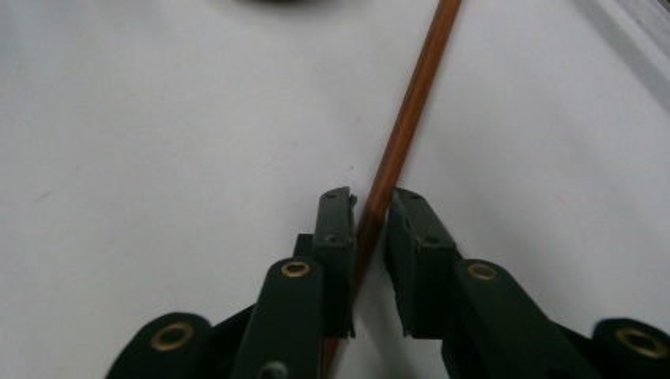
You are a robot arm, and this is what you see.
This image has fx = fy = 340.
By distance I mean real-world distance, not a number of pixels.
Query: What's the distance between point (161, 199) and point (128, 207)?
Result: 1.1 centimeters
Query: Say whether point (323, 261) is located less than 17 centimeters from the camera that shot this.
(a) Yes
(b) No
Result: a
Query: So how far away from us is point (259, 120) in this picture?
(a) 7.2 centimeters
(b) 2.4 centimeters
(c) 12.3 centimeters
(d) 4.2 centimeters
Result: c
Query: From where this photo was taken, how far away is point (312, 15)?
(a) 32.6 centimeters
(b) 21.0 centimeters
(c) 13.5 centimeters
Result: c
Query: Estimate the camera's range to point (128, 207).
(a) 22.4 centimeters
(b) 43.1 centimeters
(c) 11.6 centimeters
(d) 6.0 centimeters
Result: c
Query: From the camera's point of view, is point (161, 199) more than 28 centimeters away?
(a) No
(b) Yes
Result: a
